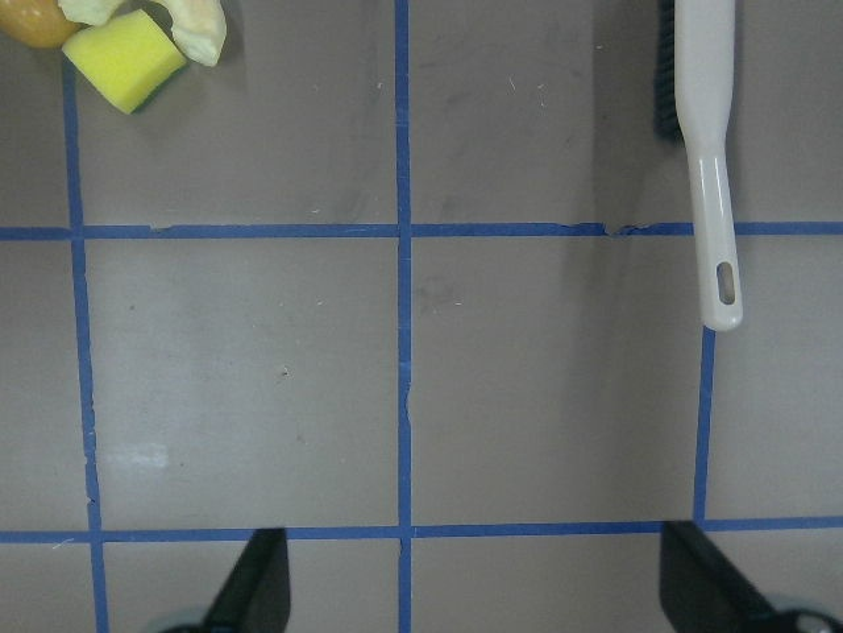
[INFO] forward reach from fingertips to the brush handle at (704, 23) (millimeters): 266
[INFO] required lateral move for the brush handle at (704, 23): right
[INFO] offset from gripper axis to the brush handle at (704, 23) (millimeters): right by 169, then up by 225
